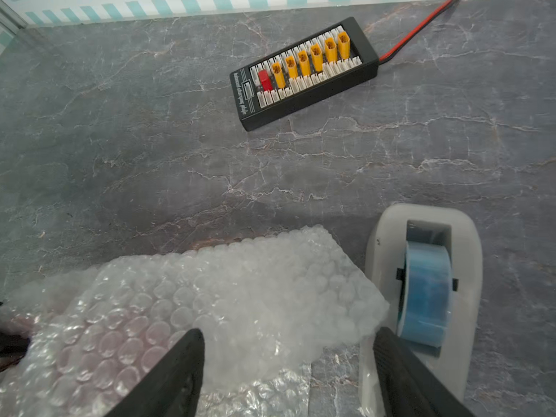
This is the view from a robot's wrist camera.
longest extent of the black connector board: 143mm
